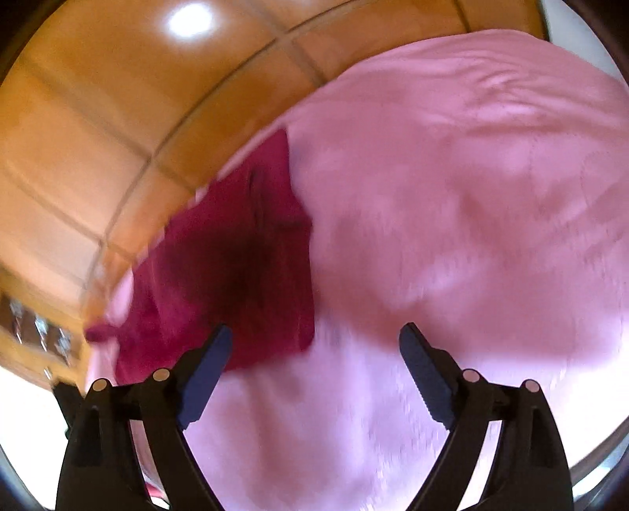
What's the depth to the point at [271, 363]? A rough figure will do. 18 centimeters
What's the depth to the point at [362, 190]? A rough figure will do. 20 centimeters
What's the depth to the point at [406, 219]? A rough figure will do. 17 centimeters
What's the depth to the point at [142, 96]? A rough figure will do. 31 centimeters
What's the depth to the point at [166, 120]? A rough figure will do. 37 centimeters
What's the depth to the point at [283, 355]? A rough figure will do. 18 centimeters
